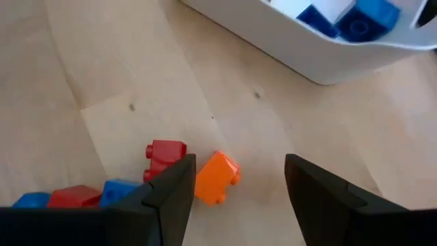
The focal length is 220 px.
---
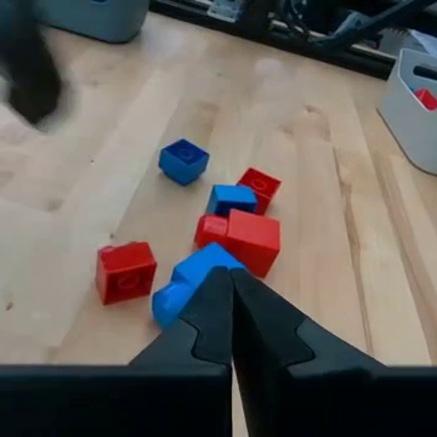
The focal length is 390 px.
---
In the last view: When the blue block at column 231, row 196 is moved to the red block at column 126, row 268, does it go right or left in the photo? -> left
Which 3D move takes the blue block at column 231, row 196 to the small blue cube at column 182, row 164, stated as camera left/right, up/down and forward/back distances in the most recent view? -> left: 3.7 centimeters, up: 2.9 centimeters, forward: 3.3 centimeters
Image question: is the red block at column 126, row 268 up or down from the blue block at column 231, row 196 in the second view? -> down
